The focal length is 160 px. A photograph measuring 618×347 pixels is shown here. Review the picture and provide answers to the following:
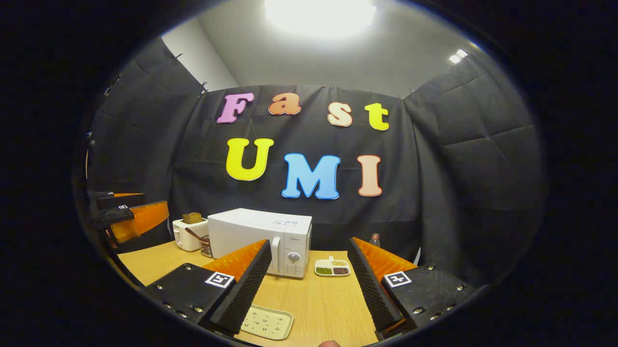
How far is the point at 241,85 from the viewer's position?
2412 mm

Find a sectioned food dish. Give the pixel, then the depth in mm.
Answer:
(332, 267), 539 mm

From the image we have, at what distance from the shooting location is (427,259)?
1.860ft

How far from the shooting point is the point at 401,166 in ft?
2.921

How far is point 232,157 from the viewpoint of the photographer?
0.944 meters

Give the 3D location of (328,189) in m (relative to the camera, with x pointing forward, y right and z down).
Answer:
(0.921, 0.112, 0.087)

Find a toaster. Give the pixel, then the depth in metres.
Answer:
(184, 236), 0.481 metres

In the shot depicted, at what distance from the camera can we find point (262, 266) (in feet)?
0.361

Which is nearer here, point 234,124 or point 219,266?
point 219,266

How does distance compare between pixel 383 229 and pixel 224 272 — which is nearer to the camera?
pixel 224 272

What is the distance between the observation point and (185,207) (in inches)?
33.06

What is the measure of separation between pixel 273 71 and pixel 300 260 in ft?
9.778

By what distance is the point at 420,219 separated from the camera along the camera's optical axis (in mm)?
787

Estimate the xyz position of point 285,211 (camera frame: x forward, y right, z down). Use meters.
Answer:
(0.909, -0.146, 0.237)

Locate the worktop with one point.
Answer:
(314,299)

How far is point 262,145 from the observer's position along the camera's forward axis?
0.965m

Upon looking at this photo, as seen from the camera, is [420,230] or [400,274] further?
[420,230]

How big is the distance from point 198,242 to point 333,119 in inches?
45.22

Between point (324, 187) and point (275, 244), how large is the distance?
54.5 centimetres

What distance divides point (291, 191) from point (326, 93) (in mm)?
878
